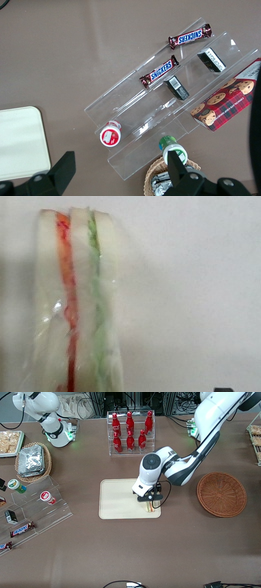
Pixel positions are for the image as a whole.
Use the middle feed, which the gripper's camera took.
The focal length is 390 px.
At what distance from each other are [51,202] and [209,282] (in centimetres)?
12.4

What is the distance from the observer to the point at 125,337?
283 millimetres

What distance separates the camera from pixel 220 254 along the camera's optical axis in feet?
0.89

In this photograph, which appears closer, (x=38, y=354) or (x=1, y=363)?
(x=38, y=354)

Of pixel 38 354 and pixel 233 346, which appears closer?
pixel 38 354

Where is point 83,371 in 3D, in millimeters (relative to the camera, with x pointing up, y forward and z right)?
(-42, 213, -25)

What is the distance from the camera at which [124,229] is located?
0.876 ft

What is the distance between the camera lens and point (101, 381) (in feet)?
0.70

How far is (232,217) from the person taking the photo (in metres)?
0.27

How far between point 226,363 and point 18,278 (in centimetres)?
16.3

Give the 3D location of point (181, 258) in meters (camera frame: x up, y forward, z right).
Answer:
(0.025, 0.272, 0.036)

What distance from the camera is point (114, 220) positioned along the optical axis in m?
0.27

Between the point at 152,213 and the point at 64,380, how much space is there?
12.6 cm

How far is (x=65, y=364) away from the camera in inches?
8.44

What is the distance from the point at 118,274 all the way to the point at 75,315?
0.06 meters

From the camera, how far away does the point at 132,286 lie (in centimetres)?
27.6

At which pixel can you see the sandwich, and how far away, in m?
(79, 329), 0.222 m
